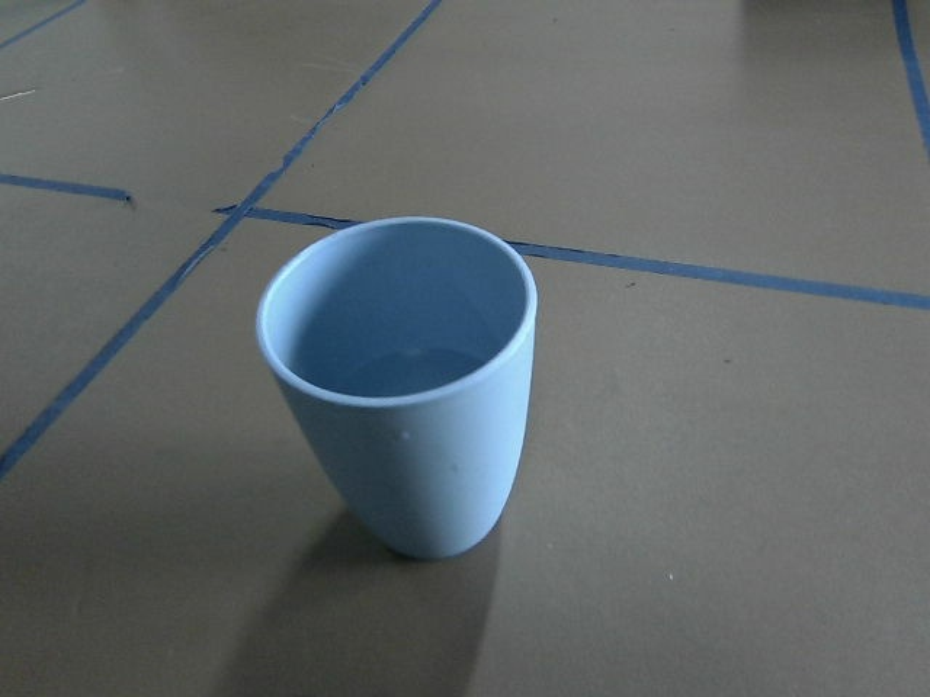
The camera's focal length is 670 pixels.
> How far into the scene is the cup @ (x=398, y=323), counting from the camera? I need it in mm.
The cup @ (x=398, y=323) sits about 241 mm away.
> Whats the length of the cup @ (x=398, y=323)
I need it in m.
I make the cup @ (x=398, y=323) about 0.112 m.
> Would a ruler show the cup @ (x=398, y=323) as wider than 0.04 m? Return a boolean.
true
